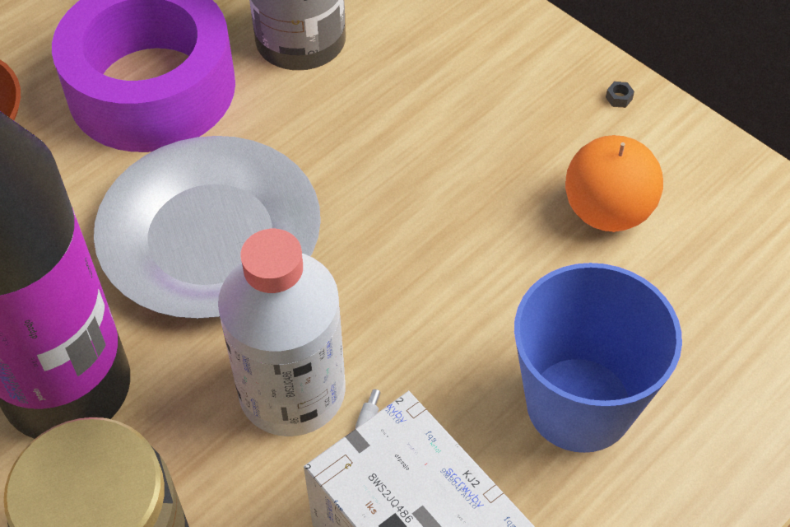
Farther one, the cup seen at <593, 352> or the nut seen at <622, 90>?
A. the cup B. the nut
B. the nut

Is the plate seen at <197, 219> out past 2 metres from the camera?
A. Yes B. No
B. No

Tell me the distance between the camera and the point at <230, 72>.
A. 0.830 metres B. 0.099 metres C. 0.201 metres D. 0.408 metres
A. 0.830 metres

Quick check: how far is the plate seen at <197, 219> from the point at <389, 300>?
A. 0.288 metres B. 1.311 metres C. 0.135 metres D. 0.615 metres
C. 0.135 metres

